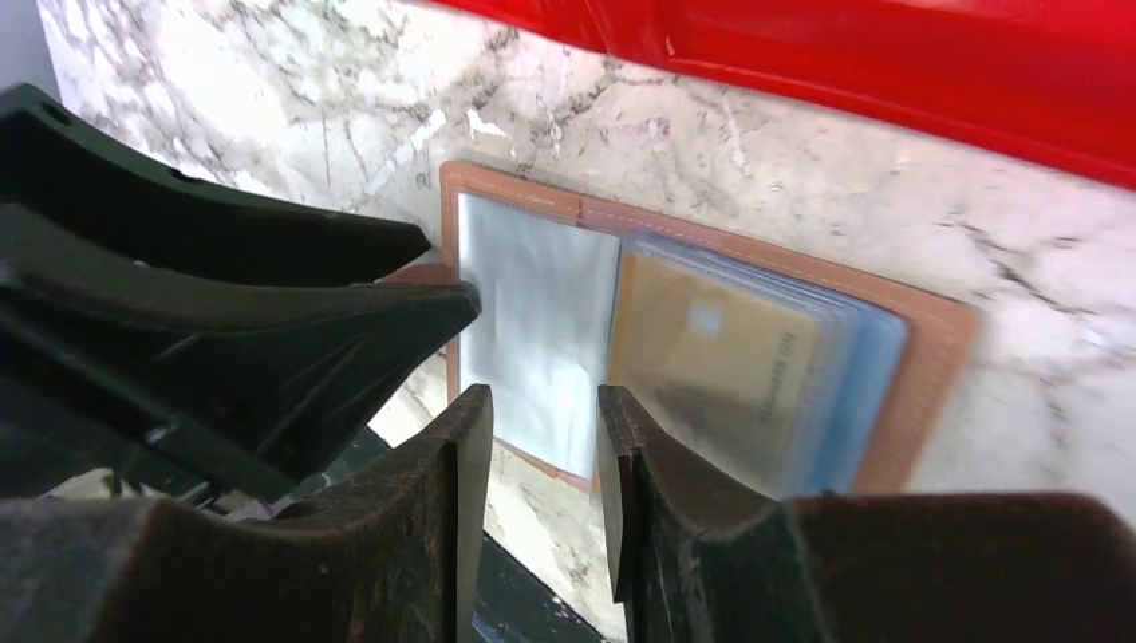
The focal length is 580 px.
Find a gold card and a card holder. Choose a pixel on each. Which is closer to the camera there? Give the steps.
Gold card: at (712, 347), depth ≈ 15.0 cm
Card holder: at (941, 320), depth ≈ 12.3 cm
Compare the depths: 12.3 < 15.0
Closer to the camera: card holder
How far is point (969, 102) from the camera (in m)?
0.11
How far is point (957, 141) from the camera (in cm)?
11.2
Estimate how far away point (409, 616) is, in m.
0.07
